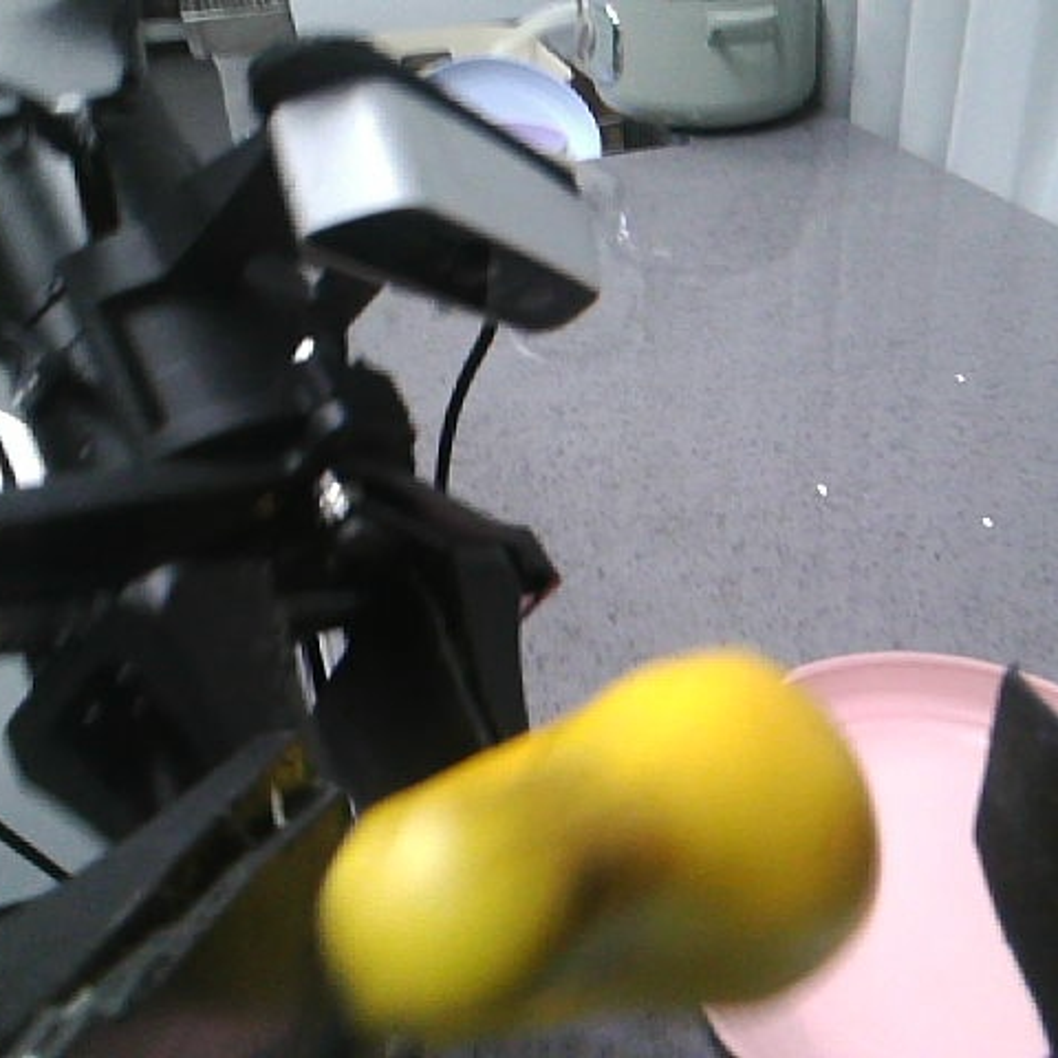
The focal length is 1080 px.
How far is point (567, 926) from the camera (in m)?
0.078
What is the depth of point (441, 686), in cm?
21.9
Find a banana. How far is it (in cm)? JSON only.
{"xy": [664, 847], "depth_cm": 9.0}
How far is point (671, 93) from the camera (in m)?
1.122
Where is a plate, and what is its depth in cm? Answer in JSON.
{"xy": [924, 981], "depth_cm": 34.6}
